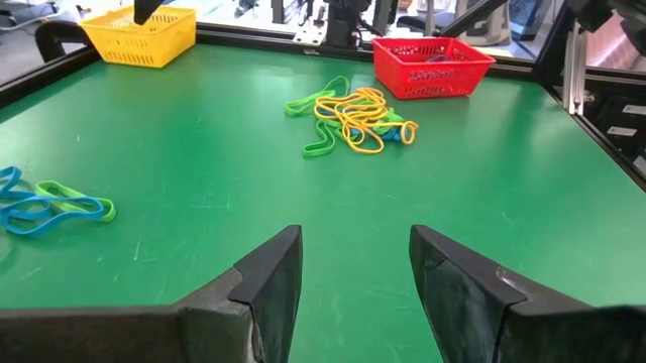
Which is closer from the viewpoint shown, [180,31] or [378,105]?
[378,105]

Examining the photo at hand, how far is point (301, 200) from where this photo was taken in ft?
0.950

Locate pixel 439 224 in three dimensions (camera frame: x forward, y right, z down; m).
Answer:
(0.280, 0.097, 0.034)

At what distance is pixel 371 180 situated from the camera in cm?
31.9

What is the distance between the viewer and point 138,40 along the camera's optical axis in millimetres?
453

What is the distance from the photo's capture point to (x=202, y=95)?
0.432 m

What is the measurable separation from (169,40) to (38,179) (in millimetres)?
294

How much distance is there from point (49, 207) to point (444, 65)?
1.489 ft

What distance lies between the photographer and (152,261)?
0.752 feet

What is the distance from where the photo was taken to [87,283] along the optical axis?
0.697 ft

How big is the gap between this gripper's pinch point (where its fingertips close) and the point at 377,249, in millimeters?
150

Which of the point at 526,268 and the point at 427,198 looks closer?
the point at 526,268

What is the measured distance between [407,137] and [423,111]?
91 millimetres

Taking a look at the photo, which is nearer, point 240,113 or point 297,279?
point 297,279

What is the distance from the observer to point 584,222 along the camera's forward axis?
29.6cm

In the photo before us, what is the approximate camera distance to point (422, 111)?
443mm

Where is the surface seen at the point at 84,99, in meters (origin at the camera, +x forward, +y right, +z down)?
(0.401, -0.300, -0.106)

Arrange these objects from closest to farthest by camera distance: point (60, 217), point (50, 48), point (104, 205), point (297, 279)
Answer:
point (297, 279)
point (60, 217)
point (104, 205)
point (50, 48)

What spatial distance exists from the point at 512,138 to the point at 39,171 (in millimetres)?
506

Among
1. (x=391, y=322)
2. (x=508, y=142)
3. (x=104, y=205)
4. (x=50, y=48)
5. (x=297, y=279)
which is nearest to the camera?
(x=297, y=279)

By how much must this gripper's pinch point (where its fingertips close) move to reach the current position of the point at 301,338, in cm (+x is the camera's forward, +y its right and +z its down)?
(8.6, -2.5, 7.3)

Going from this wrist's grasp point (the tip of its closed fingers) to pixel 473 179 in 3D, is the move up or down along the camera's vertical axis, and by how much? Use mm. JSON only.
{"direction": "up", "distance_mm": 24}

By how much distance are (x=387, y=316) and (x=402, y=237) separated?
0.235 ft

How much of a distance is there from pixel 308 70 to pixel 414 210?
1.078 ft

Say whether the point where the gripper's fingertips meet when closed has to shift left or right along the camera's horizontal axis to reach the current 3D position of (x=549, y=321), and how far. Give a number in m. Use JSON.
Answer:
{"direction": "right", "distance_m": 0.023}

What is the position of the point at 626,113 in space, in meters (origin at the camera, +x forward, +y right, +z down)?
(0.564, 0.523, -0.124)

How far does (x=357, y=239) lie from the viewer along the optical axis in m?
0.260
